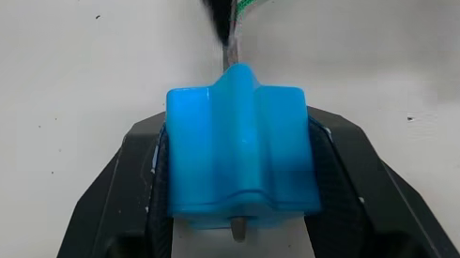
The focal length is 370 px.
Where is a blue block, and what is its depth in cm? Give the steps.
Location: (239, 157)
Endpoints: (239, 64), (245, 216)
Size in pixels = √((245 − 239)² + (216 − 64)²) = 152 px
Physical size ≈ 3.1 cm
Depth = focal length × physical size / size in pixels = 370 × 3.1 / 152 = 7.5 cm
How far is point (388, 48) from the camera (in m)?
0.11
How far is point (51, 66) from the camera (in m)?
0.11
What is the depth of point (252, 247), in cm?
8.7
